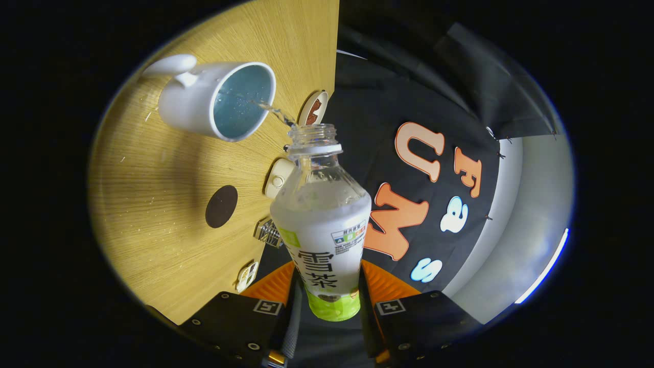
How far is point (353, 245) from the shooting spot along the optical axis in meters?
0.09

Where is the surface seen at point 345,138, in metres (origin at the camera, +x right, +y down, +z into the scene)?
(0.062, -0.270, 0.726)

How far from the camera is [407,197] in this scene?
73.7 centimetres

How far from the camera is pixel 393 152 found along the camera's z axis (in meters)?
0.74

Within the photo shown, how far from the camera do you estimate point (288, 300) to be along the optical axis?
8.0cm

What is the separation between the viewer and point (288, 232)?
0.08m

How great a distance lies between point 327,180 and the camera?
89mm

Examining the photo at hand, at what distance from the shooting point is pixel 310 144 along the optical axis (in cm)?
8.4

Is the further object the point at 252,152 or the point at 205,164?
the point at 252,152

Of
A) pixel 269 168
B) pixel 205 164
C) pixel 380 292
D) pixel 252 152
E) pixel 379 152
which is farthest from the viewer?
pixel 379 152

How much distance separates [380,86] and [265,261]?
1.23 meters

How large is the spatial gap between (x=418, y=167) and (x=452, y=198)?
12.25 inches

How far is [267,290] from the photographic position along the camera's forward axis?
0.291 feet

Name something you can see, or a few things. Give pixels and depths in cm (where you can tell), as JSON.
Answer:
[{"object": "white cup", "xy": [217, 99]}, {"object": "wooden table", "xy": [153, 214]}, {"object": "uncapped bottle", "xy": [323, 225], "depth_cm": 7.7}, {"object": "dark round coaster", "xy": [222, 206], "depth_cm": 31.5}]

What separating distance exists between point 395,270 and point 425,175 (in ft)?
1.92

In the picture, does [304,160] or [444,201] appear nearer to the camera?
[304,160]

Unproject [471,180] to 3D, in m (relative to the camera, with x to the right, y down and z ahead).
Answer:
(0.891, -0.073, 0.789)

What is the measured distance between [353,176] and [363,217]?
646 mm
